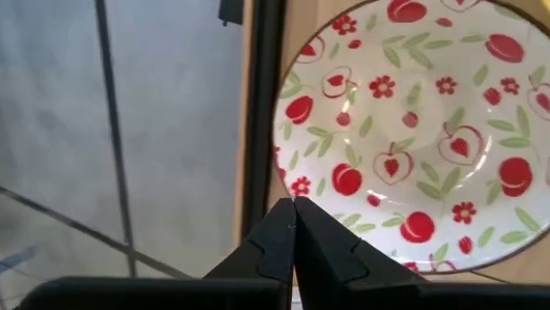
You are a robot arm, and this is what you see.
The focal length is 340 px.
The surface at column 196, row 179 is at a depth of 154.2 centimeters.
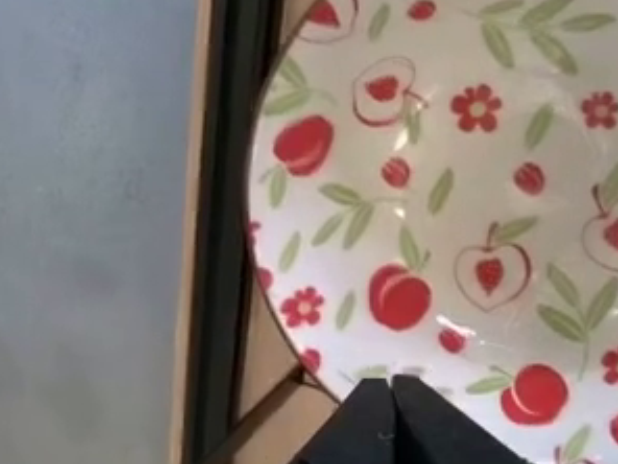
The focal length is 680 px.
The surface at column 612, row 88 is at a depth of 16.0 centimeters.
